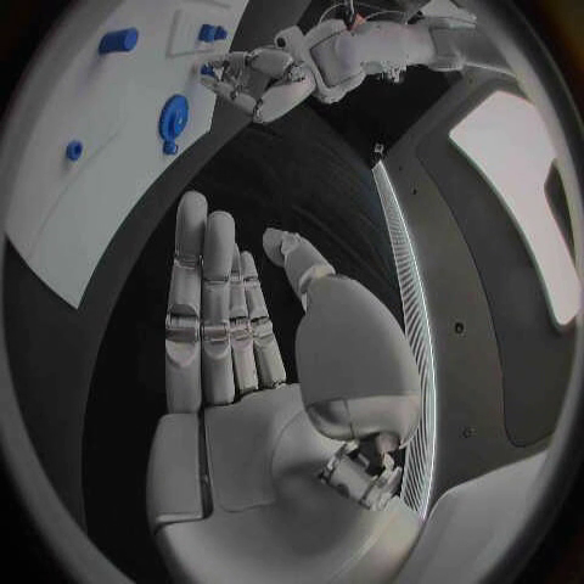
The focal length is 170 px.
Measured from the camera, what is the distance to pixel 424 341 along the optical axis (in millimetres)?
1125

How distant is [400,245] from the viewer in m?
1.659

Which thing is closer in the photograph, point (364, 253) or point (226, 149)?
point (226, 149)

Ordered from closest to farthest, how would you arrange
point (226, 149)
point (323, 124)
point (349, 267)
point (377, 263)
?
point (226, 149) < point (349, 267) < point (377, 263) < point (323, 124)

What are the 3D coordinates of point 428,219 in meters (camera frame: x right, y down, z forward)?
(1.481, -0.605, 1.300)

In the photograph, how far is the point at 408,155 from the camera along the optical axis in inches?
64.24

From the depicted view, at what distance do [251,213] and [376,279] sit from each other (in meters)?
1.100

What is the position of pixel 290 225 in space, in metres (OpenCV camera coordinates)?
(0.007, -0.302, 0.918)

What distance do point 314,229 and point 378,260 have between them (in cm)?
81.7

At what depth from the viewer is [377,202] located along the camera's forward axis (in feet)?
6.544

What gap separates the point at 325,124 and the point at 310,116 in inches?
11.98

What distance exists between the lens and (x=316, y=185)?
120.7cm

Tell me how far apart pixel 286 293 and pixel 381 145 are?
2.789 m

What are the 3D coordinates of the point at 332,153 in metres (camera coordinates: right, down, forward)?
(0.512, -1.286, 1.628)

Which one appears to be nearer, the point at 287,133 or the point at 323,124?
the point at 287,133

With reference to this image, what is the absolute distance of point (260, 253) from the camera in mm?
737

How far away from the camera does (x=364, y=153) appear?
231.1cm

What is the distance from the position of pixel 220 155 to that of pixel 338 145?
5.975 feet

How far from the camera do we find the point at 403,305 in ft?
4.764

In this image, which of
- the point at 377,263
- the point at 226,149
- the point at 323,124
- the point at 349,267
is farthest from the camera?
the point at 323,124

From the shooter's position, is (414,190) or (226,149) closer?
(226,149)

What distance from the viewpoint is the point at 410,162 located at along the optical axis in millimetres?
1591

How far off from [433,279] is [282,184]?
1.473 meters
